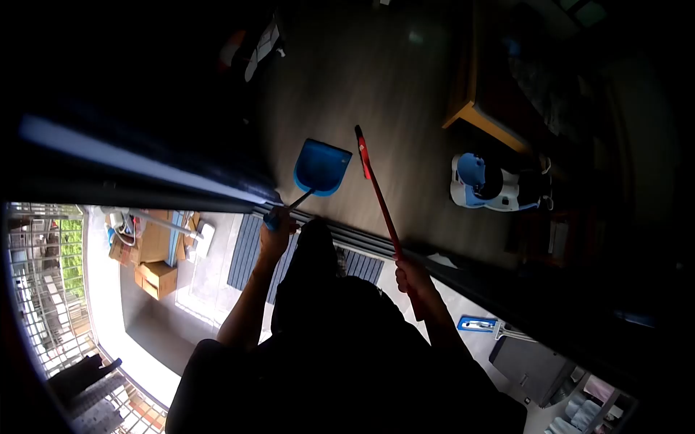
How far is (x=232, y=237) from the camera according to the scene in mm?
1414

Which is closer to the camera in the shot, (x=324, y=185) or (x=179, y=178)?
(x=179, y=178)

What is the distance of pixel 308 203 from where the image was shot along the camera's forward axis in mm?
1350

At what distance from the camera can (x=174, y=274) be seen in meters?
1.349

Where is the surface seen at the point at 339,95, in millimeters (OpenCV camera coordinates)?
(-73, -891, 1431)

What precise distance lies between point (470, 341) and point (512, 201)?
1.233 meters

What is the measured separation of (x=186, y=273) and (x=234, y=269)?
0.558 m

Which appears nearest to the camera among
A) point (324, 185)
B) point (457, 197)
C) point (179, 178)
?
point (179, 178)

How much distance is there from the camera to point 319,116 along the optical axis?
4.644 feet

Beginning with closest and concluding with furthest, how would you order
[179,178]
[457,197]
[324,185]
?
[179,178] < [324,185] < [457,197]

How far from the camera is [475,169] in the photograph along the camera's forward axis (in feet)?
3.713

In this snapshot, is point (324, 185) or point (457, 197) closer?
point (324, 185)

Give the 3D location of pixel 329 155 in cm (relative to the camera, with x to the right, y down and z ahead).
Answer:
(-10.0, -31.3, 105.5)

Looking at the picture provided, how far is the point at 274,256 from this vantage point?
18.35 inches

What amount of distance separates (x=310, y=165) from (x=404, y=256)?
0.705m

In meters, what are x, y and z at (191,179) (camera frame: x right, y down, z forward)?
(-0.449, -0.113, 0.509)

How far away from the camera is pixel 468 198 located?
1264 mm

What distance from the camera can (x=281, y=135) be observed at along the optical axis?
1347mm

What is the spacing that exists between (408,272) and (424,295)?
0.065 metres

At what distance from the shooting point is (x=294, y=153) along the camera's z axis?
1396 millimetres

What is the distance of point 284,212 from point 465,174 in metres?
1.056

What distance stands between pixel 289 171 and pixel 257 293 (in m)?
1.098
